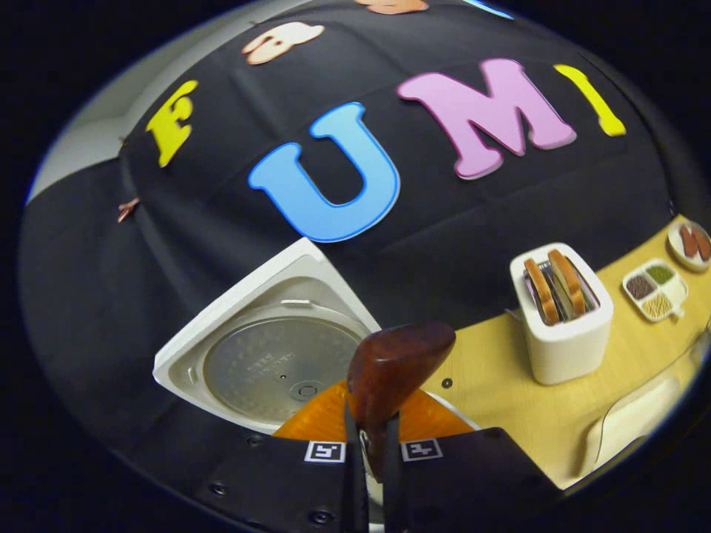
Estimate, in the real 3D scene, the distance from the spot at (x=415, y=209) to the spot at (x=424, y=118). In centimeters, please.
~21.1 centimetres
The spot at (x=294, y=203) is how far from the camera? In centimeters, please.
~48.1 centimetres
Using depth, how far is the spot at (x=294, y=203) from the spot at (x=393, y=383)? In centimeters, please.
~47.8 centimetres
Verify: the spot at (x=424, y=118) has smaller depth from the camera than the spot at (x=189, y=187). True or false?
true
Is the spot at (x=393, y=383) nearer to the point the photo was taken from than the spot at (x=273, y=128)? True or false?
true
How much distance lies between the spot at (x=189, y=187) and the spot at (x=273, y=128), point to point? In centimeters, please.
~29.5 centimetres
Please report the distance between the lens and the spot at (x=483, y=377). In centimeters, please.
~34.5 centimetres
